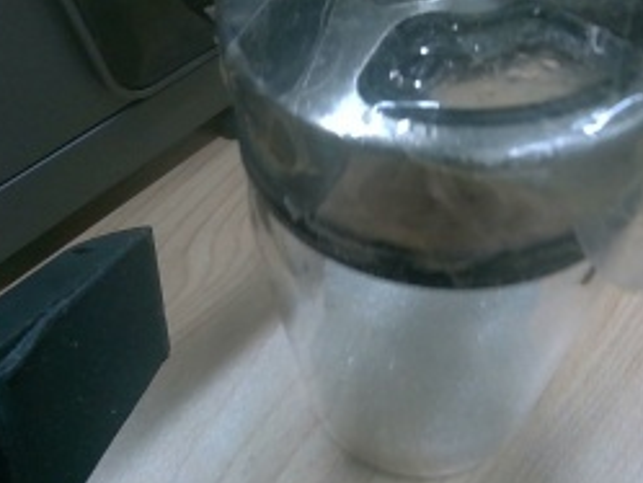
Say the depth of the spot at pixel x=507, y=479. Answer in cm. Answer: Roughly 13.3 cm.
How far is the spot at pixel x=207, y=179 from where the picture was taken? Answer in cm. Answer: Estimated at 20.4 cm.
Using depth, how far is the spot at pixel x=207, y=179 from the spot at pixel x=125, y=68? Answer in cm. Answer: Looks like 4.4 cm.
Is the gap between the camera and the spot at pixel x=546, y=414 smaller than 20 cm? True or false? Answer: true
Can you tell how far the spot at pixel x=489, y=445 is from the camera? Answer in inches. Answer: Estimated at 5.1 in.
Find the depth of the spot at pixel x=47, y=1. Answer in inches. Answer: 6.2 in.
